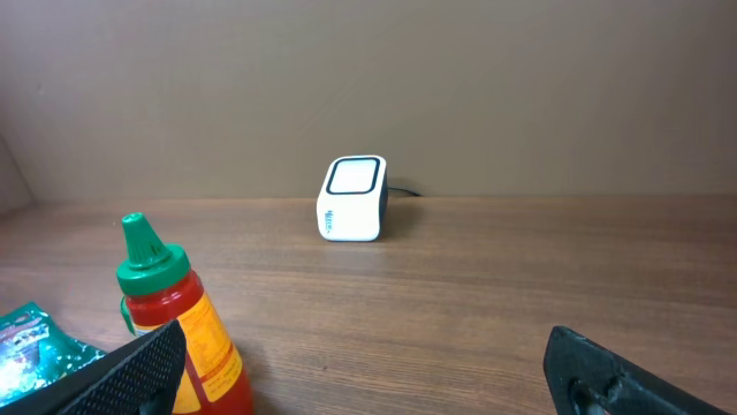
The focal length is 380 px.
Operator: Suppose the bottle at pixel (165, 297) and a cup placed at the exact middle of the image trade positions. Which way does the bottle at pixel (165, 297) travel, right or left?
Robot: right
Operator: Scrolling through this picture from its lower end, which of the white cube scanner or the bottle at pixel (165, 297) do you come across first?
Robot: the bottle
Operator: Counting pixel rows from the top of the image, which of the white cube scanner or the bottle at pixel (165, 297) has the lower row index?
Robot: the white cube scanner
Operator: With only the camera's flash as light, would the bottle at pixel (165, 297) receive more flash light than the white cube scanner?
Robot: yes
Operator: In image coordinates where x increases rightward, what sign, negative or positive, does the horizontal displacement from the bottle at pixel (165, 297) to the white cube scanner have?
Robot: positive
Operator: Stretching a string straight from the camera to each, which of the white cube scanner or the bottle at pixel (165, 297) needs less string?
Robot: the bottle
